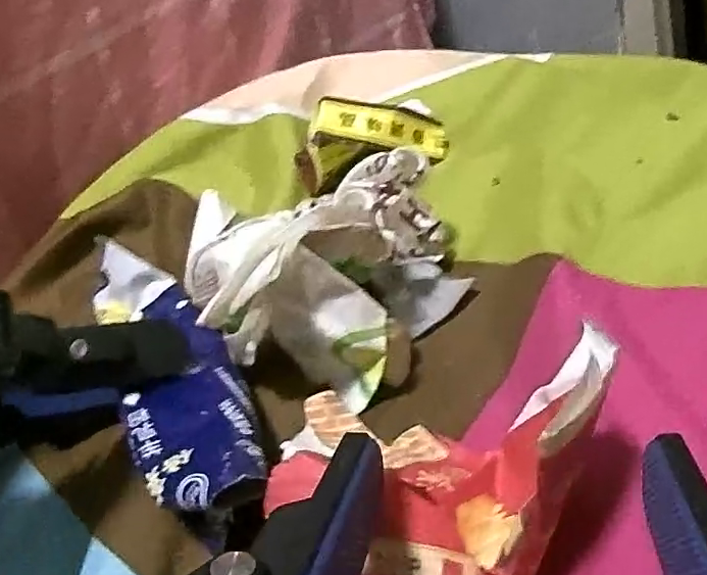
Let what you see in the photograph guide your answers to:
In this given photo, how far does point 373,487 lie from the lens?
0.363 feet

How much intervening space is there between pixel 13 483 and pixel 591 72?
332mm

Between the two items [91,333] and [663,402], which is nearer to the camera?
[663,402]

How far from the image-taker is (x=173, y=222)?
29.9 centimetres

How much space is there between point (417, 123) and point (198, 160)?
0.13 meters

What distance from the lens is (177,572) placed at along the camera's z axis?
0.463 feet

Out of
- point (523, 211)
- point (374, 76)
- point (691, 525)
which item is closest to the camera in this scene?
point (691, 525)

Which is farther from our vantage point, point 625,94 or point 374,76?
point 374,76

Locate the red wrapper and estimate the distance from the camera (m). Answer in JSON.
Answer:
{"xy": [489, 501], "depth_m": 0.118}

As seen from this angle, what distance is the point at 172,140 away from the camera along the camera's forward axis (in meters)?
0.34

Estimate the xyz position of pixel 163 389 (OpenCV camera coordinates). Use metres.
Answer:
(-0.055, 0.028, 0.171)

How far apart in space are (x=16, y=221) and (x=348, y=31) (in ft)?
1.10

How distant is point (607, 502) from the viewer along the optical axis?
119mm

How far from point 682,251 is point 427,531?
11.8 cm

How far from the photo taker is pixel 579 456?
0.10 meters

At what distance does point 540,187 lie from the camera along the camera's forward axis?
0.755ft

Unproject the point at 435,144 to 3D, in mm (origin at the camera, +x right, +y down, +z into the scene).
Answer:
(35, -64, 274)

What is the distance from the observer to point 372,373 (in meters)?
0.17
